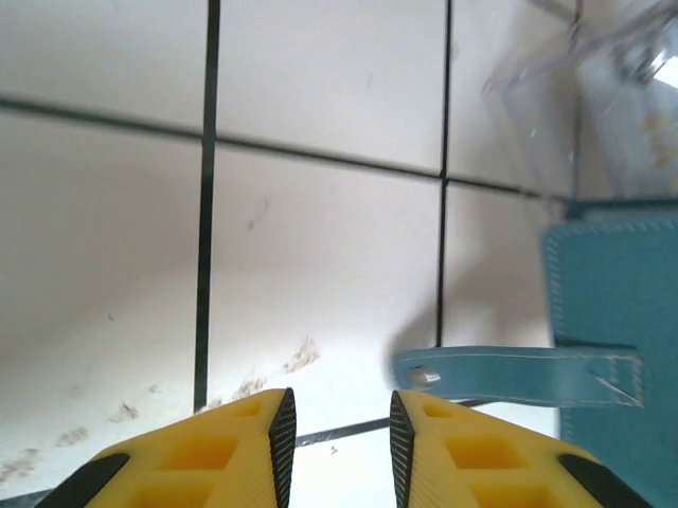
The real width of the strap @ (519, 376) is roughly 21mm.
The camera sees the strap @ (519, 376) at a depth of 152mm.
